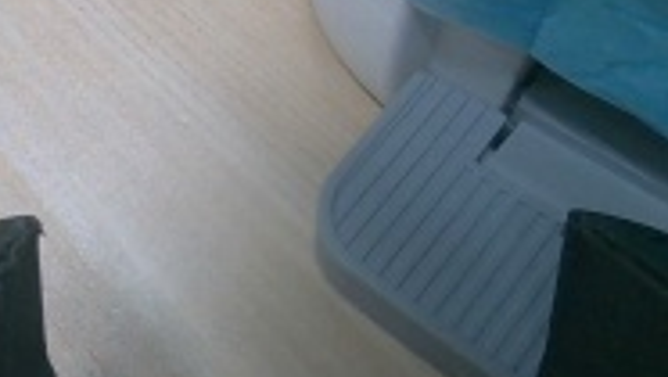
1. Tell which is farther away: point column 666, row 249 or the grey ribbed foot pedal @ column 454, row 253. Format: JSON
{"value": "grey ribbed foot pedal @ column 454, row 253"}
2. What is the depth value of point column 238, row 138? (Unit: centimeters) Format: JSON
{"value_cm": 14.0}
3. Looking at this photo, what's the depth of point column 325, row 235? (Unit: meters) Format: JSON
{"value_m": 0.119}
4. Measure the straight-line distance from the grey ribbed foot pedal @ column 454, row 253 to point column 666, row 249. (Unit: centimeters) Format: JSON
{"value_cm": 3.7}
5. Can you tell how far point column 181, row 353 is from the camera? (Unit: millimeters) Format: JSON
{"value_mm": 115}
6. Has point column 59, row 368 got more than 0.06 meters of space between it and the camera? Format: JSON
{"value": true}
